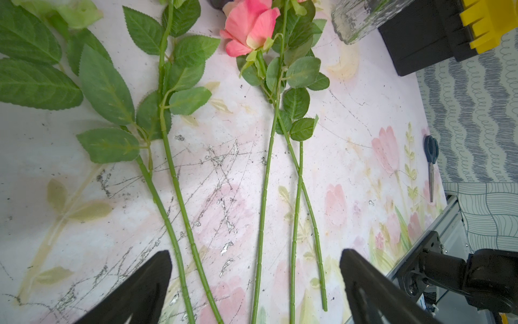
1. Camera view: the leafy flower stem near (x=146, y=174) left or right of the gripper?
left
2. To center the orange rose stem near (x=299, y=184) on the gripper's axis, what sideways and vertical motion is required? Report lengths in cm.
right 6.4 cm, then down 6.3 cm
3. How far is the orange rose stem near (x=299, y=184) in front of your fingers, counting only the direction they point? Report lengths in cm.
about 15.7 cm
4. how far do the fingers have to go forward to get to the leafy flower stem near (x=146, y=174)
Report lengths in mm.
about 89 mm
